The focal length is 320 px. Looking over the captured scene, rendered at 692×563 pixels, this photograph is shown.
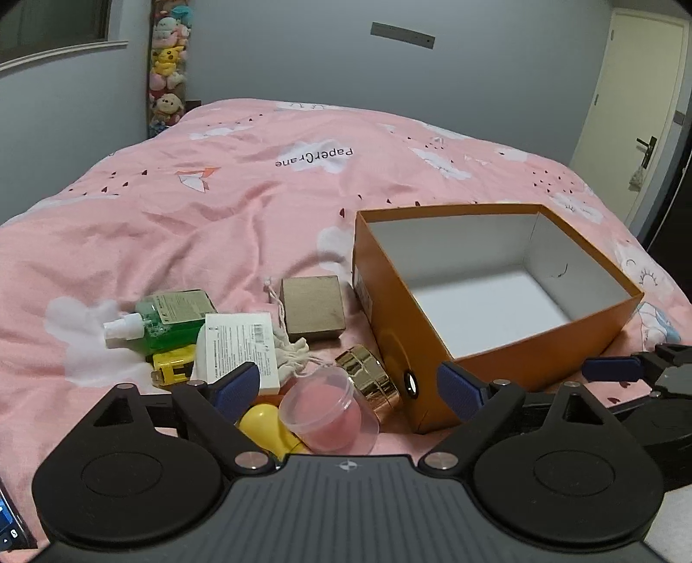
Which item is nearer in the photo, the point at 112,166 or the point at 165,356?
the point at 165,356

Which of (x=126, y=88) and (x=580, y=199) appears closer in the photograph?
(x=580, y=199)

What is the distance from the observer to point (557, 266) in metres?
0.40

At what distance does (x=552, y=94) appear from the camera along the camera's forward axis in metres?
1.76

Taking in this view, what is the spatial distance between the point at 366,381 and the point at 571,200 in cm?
104.0

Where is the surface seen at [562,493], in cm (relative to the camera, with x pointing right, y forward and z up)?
(4.1, 4.2, -3.9)

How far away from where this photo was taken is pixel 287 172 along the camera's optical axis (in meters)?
0.62

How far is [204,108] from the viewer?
1015mm

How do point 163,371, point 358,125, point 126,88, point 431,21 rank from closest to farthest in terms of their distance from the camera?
point 163,371 < point 358,125 < point 126,88 < point 431,21

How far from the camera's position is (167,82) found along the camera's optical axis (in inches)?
59.30

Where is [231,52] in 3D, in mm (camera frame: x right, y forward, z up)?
(-759, 1584, 1538)

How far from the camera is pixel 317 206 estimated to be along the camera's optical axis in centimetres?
45.2

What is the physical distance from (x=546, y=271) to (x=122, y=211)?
0.58m

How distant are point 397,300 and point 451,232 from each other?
181 millimetres

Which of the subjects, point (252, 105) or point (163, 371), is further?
point (252, 105)

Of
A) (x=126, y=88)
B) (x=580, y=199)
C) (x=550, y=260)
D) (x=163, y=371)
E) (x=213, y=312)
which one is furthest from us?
(x=126, y=88)

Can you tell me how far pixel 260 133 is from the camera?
0.69 m

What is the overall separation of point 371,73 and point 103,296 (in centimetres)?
212.4

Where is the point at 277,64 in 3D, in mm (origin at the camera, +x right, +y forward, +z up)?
(-452, 1687, 1453)

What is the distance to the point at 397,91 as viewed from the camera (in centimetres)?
185.0

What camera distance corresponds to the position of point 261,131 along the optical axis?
27.42 inches

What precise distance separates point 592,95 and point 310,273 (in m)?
2.90

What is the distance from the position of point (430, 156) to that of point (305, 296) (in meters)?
0.71
